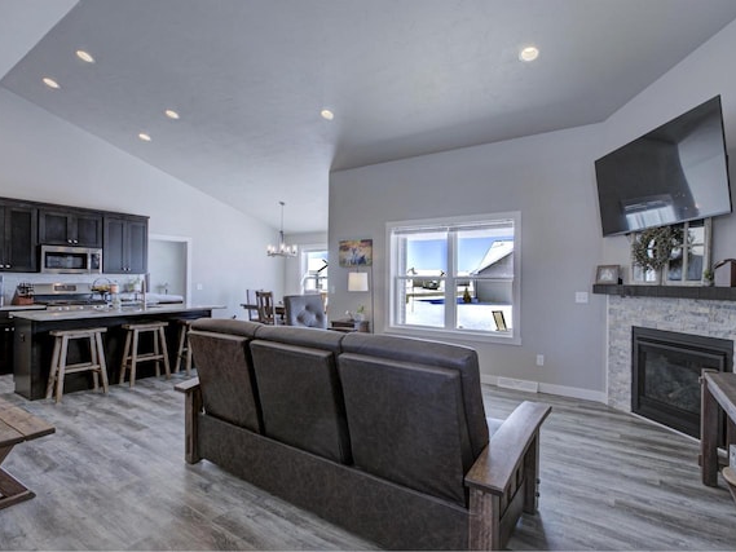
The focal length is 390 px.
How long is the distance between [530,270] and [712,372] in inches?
89.8

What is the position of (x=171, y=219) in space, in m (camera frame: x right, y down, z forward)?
(-3.85, -1.12, 7.83)

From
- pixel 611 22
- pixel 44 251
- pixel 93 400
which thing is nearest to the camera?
pixel 611 22

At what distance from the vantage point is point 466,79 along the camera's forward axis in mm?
3648

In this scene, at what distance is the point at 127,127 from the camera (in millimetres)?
6191

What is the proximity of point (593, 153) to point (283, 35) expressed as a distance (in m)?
3.31

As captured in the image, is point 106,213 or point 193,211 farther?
point 193,211

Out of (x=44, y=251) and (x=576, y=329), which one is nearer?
(x=576, y=329)

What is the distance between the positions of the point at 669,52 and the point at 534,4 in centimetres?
132

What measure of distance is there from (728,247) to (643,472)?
180 centimetres

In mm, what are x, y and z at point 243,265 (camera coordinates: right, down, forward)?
(-2897, -241, 9296)

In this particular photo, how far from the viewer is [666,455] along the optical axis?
2822 millimetres

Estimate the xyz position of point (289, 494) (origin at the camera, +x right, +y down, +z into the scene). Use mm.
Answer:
(-425, 1184, 2144)

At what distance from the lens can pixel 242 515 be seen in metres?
2.10

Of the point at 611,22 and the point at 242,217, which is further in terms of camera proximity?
the point at 242,217

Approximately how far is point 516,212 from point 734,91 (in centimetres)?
211

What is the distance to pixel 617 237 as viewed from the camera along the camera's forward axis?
3.94 meters

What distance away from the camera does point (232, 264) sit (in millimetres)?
9042

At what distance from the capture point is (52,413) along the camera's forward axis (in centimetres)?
370

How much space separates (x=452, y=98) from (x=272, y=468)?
366cm

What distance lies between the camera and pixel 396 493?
1729 millimetres

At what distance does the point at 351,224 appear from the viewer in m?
6.07

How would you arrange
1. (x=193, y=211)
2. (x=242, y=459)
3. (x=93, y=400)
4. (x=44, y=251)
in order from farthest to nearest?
(x=193, y=211)
(x=44, y=251)
(x=93, y=400)
(x=242, y=459)
